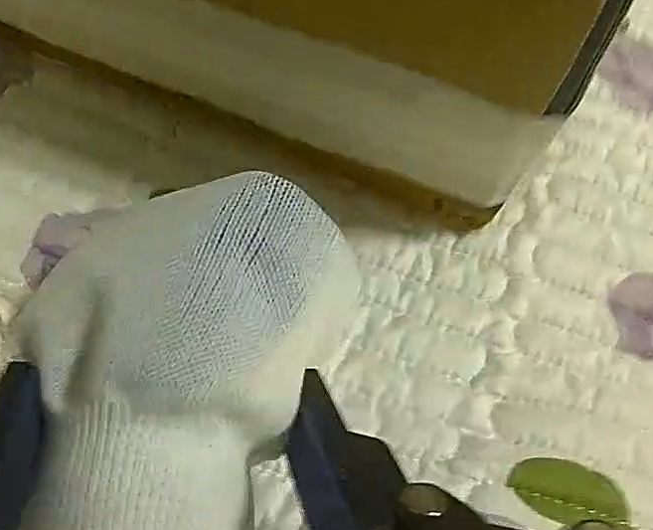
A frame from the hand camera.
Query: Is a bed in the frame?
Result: yes
